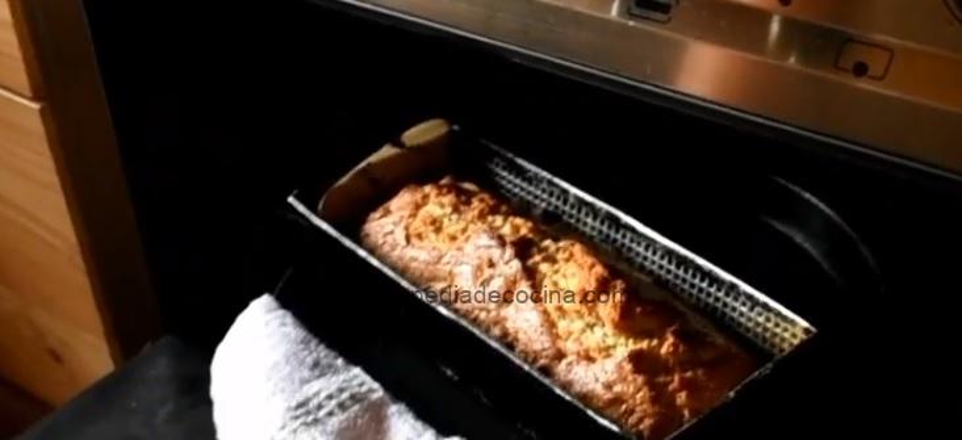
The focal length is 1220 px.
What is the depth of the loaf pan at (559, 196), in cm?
75.7
